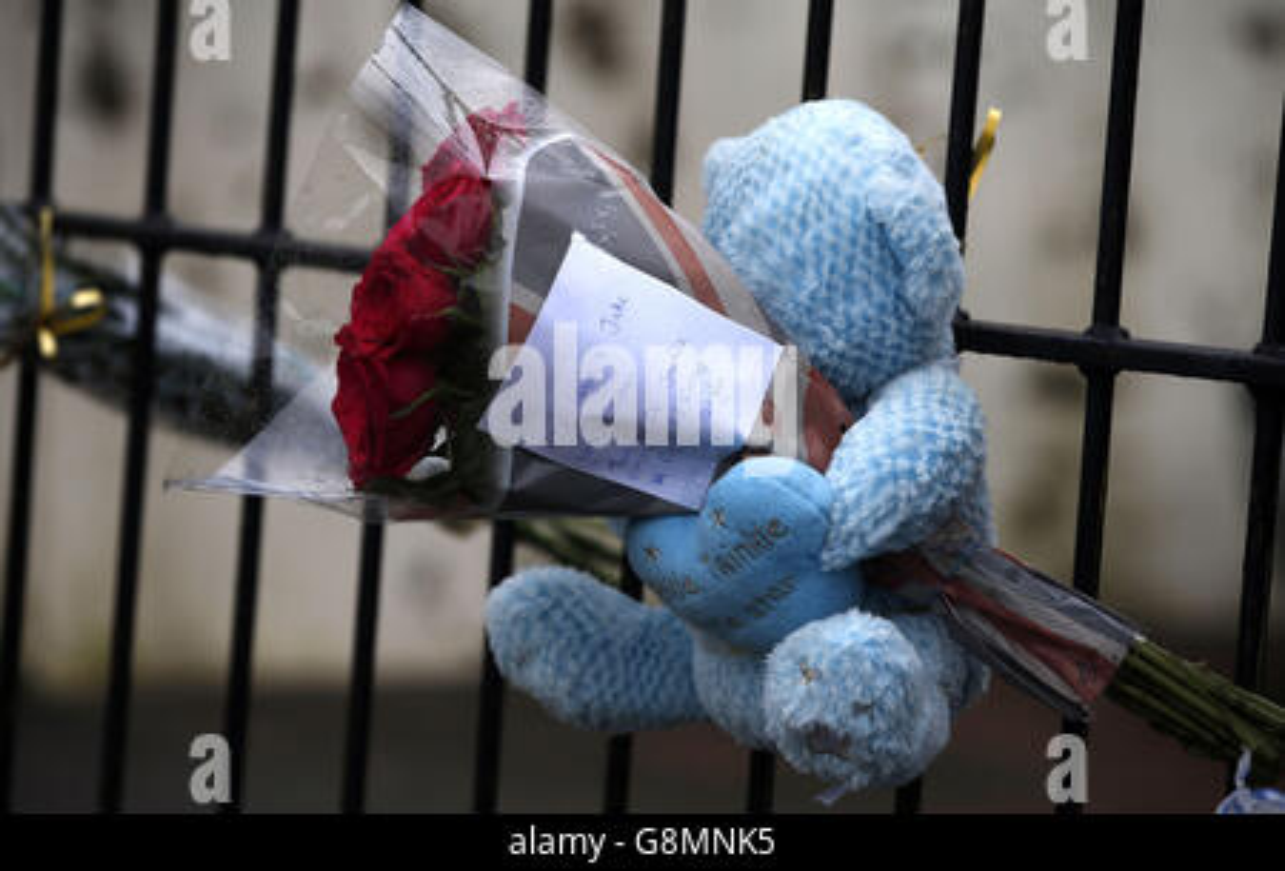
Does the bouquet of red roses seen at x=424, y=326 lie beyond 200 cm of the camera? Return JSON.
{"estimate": false}

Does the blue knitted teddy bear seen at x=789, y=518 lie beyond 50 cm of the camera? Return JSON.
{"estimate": true}

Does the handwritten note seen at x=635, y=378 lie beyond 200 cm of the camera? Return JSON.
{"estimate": false}

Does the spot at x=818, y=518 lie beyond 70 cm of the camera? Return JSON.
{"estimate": true}

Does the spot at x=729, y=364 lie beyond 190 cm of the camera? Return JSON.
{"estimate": false}

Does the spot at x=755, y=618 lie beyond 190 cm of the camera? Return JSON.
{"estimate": false}

